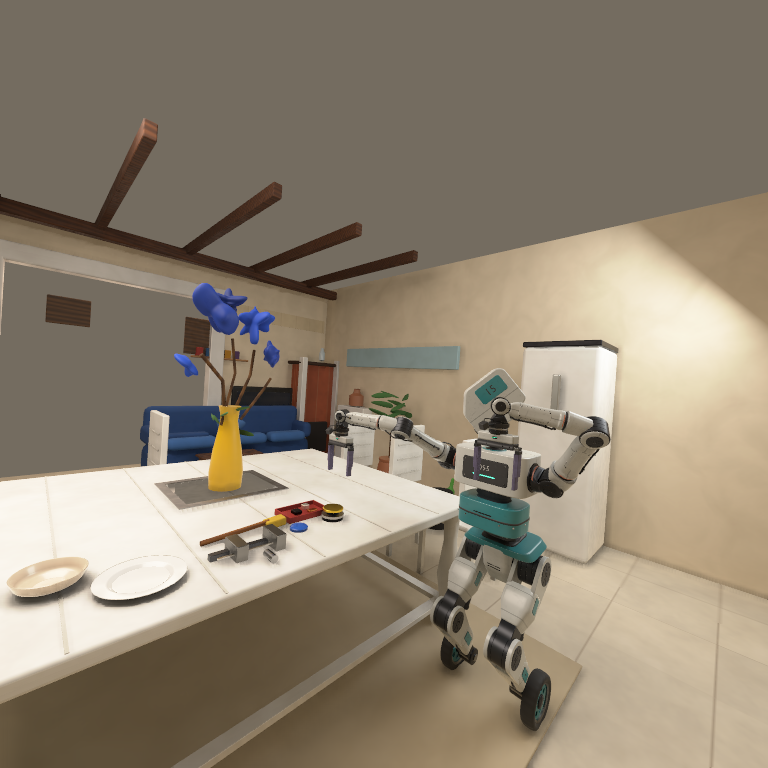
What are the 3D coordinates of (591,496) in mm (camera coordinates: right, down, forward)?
(1697, 920, 2862)

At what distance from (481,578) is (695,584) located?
2.292 metres

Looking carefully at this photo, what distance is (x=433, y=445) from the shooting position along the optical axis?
1.581 meters

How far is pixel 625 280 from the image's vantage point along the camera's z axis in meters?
3.231

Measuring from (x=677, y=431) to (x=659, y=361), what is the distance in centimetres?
60.5

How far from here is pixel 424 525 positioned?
1.680 metres

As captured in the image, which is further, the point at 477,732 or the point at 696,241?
the point at 696,241

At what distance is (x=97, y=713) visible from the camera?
1.369 metres

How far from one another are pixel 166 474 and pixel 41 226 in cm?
369.2

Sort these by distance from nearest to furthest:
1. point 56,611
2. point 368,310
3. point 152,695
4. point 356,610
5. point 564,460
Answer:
point 56,611 < point 564,460 < point 152,695 < point 356,610 < point 368,310

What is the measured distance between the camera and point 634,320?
3.170 meters

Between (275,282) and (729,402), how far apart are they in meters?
5.387

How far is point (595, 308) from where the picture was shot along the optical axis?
3.394 m

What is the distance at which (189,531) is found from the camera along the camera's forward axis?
4.611 ft

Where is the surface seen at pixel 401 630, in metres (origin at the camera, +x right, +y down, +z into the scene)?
(0.088, 1.238, 1.757)

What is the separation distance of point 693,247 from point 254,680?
4.214 meters

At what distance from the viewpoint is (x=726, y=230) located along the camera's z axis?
277.1 cm

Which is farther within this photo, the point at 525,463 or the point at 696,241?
the point at 696,241

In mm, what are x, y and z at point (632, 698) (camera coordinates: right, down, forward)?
(1156, 1463, 1627)

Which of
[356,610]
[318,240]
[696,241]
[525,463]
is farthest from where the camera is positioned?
[318,240]

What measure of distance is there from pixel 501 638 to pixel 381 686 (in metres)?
0.638

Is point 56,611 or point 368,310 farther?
point 368,310

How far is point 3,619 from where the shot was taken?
870 mm
